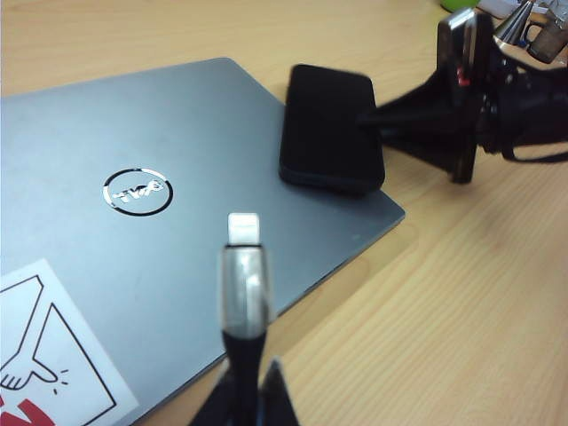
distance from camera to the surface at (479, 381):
10.1 inches
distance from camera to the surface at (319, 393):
8.8 inches
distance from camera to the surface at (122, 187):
9.8 inches
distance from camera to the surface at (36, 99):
10.9 inches
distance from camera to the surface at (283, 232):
10.4 inches
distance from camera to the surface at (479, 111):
11.6 inches
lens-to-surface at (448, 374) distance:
10.0 inches
